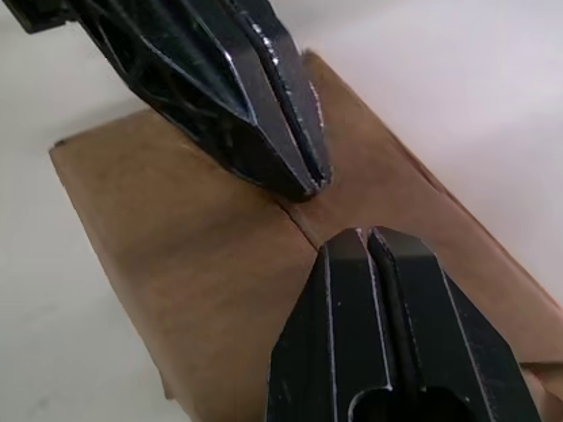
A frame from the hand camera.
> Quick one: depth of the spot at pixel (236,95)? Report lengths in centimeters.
10.2 cm
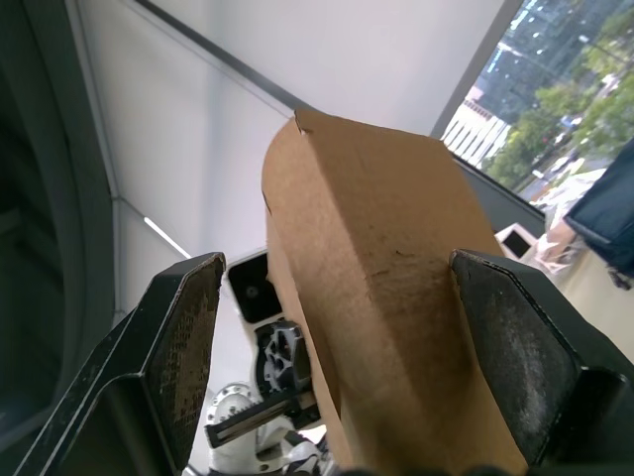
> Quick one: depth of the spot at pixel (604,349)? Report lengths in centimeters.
6.0 cm
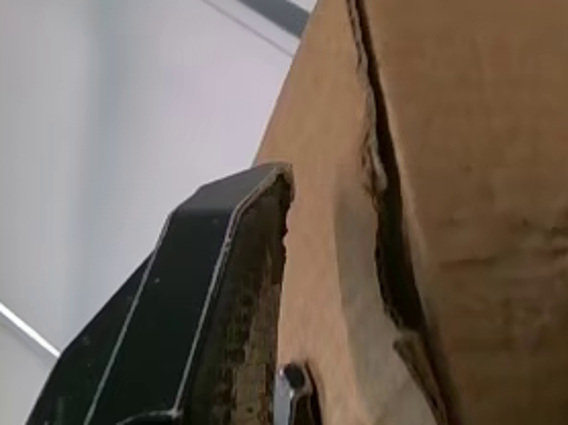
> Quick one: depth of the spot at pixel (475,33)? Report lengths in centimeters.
11.1 cm
